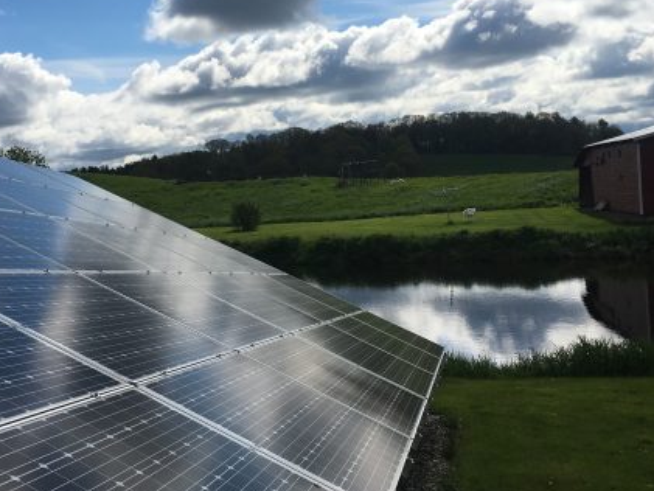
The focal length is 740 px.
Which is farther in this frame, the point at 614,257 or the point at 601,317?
the point at 614,257

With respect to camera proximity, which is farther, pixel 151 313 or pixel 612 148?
pixel 612 148

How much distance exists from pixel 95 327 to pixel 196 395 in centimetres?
161

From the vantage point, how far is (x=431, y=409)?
1773 cm

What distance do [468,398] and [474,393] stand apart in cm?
64

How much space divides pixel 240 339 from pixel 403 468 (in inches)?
119

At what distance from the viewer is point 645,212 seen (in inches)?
2652

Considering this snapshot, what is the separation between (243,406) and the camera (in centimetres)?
815

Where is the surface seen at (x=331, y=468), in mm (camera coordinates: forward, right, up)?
(7784, 24, -2267)

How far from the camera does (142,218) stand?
2212 centimetres

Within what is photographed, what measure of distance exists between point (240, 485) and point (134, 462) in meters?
1.03

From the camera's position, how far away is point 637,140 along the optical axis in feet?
219

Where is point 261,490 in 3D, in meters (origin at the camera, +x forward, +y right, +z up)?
(6.48, -0.57, -2.10)

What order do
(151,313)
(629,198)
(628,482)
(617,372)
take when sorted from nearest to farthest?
(151,313)
(628,482)
(617,372)
(629,198)

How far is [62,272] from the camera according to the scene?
1042 centimetres

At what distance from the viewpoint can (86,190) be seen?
24.3m

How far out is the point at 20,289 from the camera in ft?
28.4

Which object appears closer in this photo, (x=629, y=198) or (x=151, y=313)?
(x=151, y=313)

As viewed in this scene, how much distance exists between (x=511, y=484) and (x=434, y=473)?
50.8 inches

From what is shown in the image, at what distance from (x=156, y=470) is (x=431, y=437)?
10.4 metres

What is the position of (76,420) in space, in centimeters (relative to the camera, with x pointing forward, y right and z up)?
(589, -203, -142)

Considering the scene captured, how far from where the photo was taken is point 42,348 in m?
6.94

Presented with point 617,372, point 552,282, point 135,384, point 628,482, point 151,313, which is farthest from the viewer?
point 552,282
